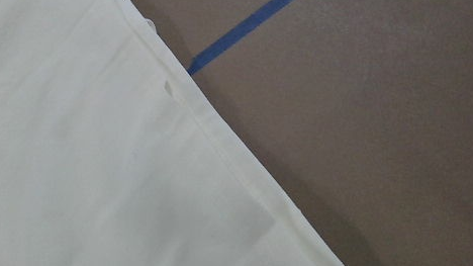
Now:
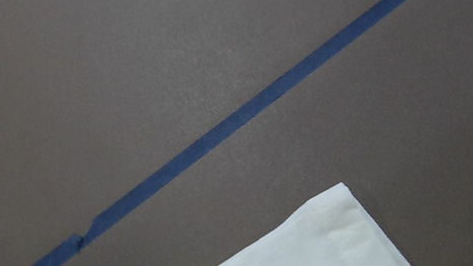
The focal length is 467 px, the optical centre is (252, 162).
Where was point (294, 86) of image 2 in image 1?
out of view
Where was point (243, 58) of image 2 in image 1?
out of view
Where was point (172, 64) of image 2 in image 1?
out of view
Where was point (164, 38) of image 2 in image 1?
out of view
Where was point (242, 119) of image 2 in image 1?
out of view
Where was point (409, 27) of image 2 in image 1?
out of view
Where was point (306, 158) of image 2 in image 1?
[376, 4]
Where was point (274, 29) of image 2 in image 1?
out of view
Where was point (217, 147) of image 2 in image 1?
out of view
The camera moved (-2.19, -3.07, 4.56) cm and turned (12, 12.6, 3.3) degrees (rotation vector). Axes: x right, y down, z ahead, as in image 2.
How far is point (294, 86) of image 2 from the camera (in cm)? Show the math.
Match in image 1: out of view, so can't triangulate
Depth by eye ~ 25.8 cm
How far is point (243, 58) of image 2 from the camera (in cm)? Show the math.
Match in image 1: out of view, so can't triangulate
Depth by eye ~ 27.3 cm
